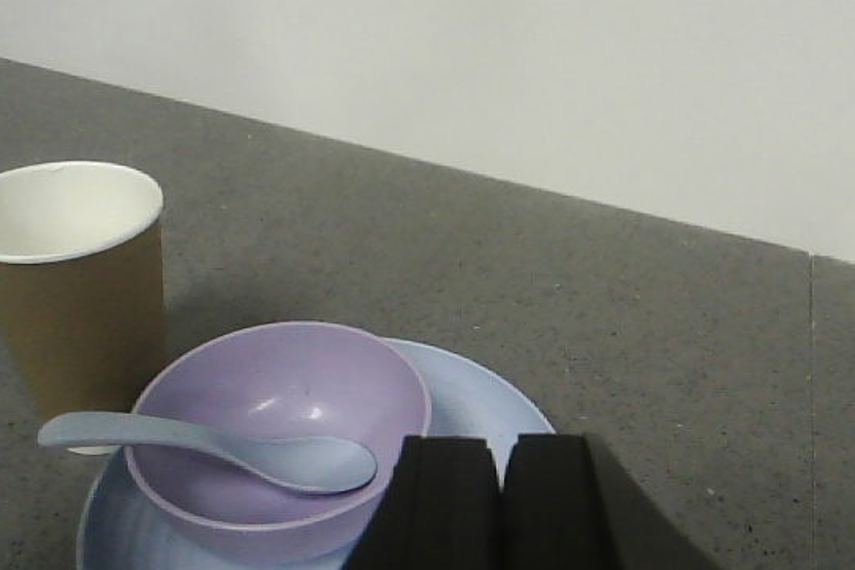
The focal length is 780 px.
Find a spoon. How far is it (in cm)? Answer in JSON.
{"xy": [299, 463], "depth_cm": 38.7}
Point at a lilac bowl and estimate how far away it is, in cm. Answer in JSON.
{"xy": [282, 379], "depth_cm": 41.0}
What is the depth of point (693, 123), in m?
0.621
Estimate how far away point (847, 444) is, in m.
0.463
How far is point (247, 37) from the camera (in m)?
0.709
